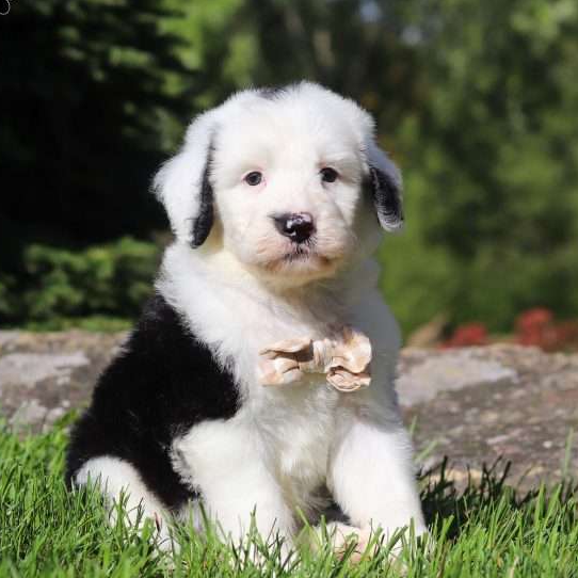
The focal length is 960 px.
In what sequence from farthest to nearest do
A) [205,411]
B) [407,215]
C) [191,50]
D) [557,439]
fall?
[407,215], [191,50], [557,439], [205,411]

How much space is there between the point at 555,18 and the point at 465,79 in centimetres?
621

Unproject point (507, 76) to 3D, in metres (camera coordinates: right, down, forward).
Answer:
(4.33, -4.22, 19.09)

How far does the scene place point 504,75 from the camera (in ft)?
62.1

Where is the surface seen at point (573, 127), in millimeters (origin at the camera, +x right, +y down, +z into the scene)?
(5845, -3323, 19801)

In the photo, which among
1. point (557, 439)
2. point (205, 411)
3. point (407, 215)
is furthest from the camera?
point (407, 215)

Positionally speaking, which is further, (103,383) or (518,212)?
(518,212)

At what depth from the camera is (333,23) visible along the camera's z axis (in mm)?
31158

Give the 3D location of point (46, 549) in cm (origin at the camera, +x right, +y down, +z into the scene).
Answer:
(-81, 87, 322)

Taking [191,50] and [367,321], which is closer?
[367,321]

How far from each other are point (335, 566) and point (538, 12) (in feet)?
39.4

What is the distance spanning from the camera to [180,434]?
3.34 metres

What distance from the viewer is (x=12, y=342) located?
6.27 m

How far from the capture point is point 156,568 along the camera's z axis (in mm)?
3165

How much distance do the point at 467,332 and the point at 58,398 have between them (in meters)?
7.31

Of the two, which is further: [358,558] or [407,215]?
[407,215]

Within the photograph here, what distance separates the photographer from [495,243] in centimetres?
2022

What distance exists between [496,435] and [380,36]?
94.1 ft

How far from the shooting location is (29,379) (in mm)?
5783

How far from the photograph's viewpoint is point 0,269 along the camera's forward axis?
7.86m

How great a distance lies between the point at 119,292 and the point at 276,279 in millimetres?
4997

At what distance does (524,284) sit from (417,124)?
26.3 ft

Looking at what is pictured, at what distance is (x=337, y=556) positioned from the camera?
331 cm
